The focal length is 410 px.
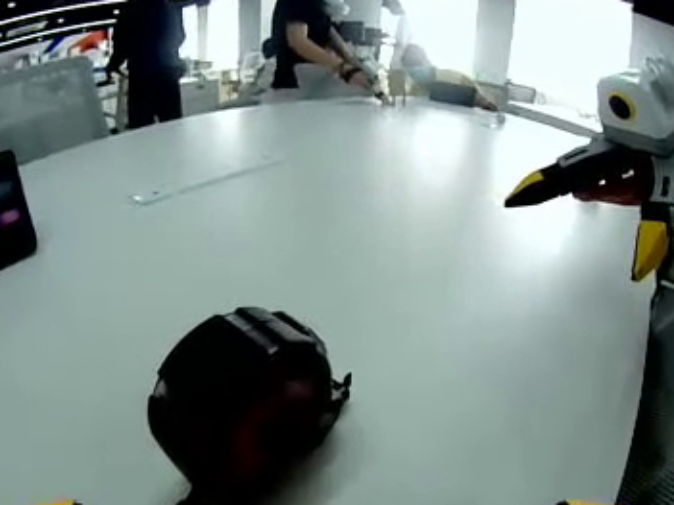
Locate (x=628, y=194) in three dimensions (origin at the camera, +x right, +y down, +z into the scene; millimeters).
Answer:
(257, -63, 292)

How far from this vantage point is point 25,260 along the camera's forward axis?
388 mm

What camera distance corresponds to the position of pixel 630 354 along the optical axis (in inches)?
11.25

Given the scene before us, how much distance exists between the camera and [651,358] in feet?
0.936

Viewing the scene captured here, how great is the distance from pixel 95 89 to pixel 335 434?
124.5 cm

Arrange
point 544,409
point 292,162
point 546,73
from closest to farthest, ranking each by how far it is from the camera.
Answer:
point 544,409
point 292,162
point 546,73

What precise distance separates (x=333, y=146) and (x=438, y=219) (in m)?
0.387

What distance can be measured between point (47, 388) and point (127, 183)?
0.464 metres

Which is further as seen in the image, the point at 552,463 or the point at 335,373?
the point at 335,373

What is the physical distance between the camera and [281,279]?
36.4 cm

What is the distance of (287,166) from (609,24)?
5.123 metres

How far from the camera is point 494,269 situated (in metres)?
0.405

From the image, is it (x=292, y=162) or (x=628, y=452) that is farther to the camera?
(x=292, y=162)

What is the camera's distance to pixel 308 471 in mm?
195

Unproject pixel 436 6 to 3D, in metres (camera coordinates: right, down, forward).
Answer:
(1.357, -3.483, 4.805)

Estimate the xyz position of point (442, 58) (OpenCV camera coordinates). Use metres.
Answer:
(1.432, -2.734, 5.061)

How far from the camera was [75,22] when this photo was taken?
4673 millimetres

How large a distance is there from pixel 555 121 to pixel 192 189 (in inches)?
93.07

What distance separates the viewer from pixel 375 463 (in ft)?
0.669

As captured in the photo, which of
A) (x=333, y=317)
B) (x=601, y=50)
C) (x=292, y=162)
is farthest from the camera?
(x=601, y=50)

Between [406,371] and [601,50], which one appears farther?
[601,50]

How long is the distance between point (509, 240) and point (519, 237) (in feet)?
0.084

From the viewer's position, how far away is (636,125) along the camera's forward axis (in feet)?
0.829
